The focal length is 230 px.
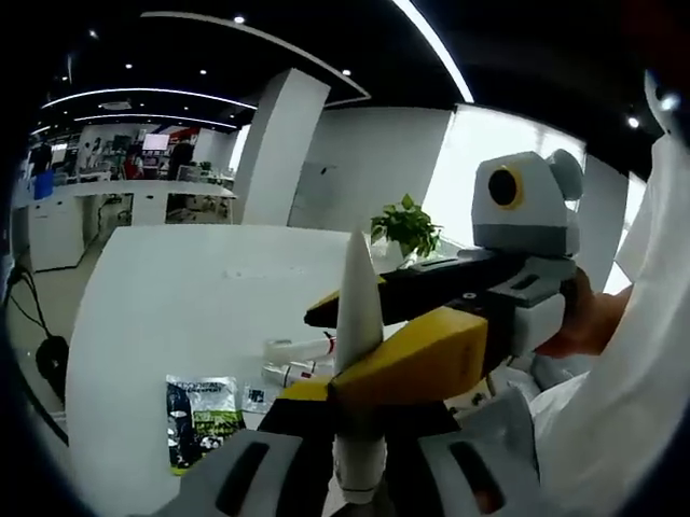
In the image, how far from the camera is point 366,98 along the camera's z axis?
8.801ft

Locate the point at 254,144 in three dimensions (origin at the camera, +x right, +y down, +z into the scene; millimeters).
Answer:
(-1277, -1613, 2339)

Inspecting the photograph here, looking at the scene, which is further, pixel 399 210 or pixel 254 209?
pixel 254 209

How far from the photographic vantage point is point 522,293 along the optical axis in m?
0.070

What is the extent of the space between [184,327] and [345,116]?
376.2 centimetres

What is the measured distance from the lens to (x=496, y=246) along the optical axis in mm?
132

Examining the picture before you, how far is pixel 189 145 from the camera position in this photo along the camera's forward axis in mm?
2688

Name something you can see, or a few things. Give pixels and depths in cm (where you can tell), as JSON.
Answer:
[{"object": "potted plant", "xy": [406, 228], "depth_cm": 112.7}, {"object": "red cap", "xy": [332, 346]}, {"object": "white table", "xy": [193, 302], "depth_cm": 41.7}, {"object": "black sachet", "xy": [204, 418], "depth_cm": 20.3}]

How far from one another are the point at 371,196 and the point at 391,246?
190.0cm

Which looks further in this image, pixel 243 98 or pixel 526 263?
pixel 243 98

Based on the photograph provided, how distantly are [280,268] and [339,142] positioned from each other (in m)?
3.133

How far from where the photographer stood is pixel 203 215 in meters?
3.388

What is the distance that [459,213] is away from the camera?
231.8 centimetres

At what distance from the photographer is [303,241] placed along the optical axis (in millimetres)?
1140

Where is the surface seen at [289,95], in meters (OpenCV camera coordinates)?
(-0.823, -2.187, 2.086)

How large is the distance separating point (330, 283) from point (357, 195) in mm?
2543

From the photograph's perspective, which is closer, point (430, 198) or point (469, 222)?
point (469, 222)

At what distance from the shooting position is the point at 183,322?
0.350m
